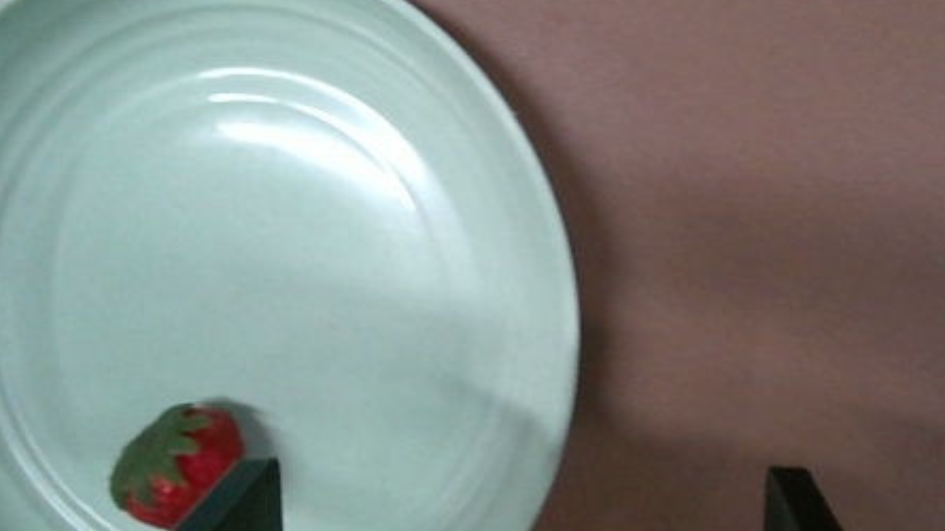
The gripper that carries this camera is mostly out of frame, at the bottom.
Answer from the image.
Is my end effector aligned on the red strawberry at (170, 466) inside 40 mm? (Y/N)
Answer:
N
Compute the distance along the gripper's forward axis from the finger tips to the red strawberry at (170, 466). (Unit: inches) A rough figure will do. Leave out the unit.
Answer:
2
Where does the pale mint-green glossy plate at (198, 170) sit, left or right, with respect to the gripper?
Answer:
left
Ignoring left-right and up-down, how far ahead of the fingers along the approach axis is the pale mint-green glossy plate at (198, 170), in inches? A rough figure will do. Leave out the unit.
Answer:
3
